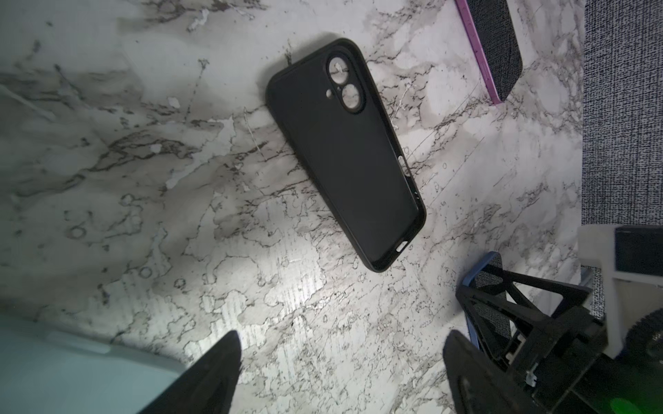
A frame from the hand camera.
**What's the spacing between the jaw tips and the black phone case at pixel (344, 143)?**
12.2 centimetres.

